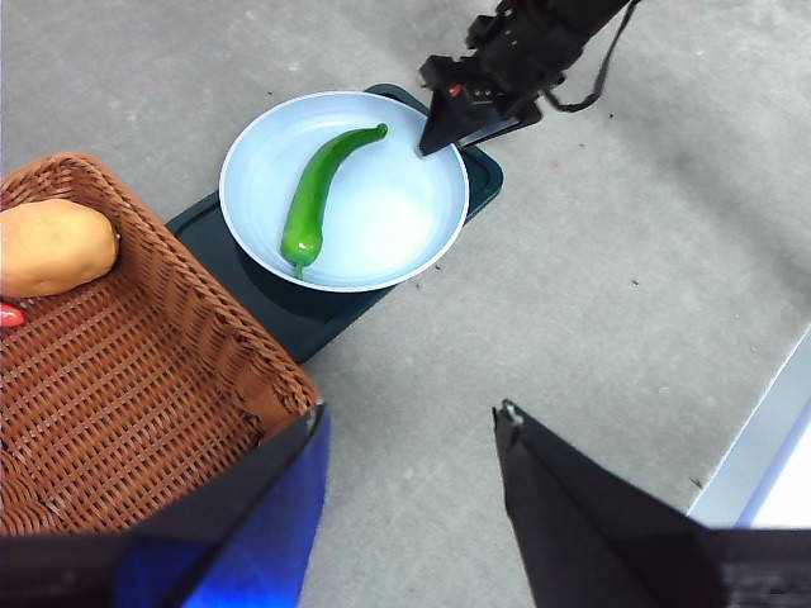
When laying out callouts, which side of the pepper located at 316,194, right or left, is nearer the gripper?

right

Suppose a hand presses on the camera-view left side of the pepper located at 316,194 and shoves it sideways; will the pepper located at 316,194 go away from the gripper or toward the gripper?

toward the gripper

